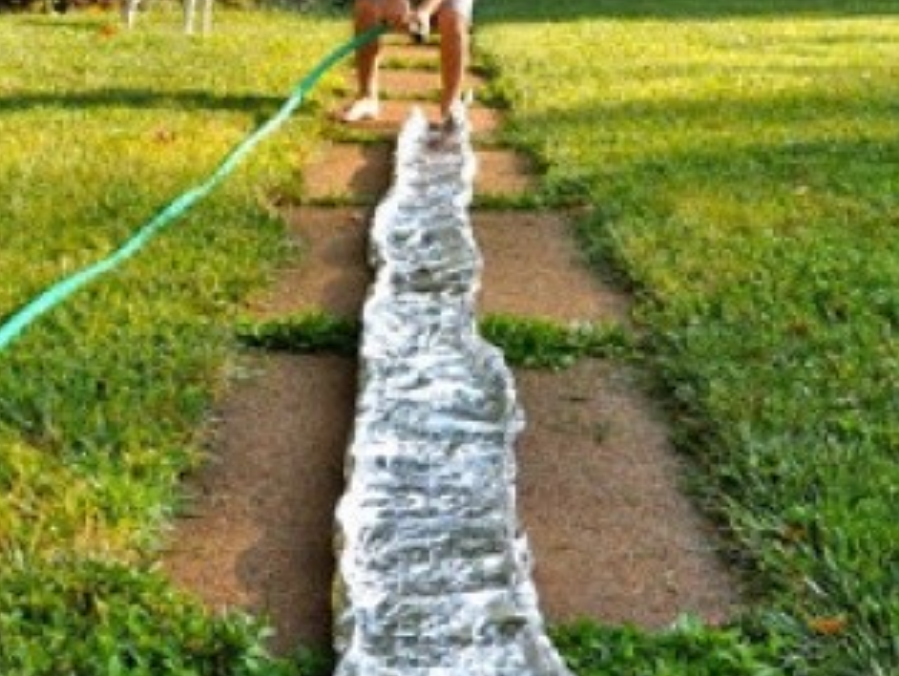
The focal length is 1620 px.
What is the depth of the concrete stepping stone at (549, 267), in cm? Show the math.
Endpoints: (479, 305), (627, 305)
Actual size ≈ 32.3 cm
Apparent size = 627 − 479 = 148 px
Depth = focal length × actual size / apparent size = 1620 × 32.3 / 148 = 353.6 cm
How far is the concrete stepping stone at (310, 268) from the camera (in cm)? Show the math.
Endpoints: (312, 205), (312, 312)
Actual size ≈ 23.4 cm
Apparent size = 312 − 205 = 107 px
Depth = focal length × actual size / apparent size = 1620 × 23.4 / 107 = 354.3 cm
